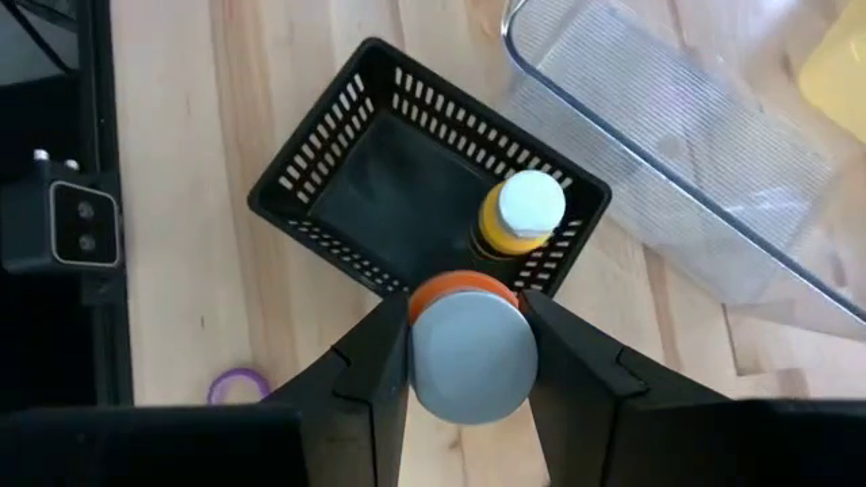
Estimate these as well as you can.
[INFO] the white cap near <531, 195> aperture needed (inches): 1.0
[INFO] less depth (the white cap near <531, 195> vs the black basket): white cap
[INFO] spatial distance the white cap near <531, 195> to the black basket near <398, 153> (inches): 4.9
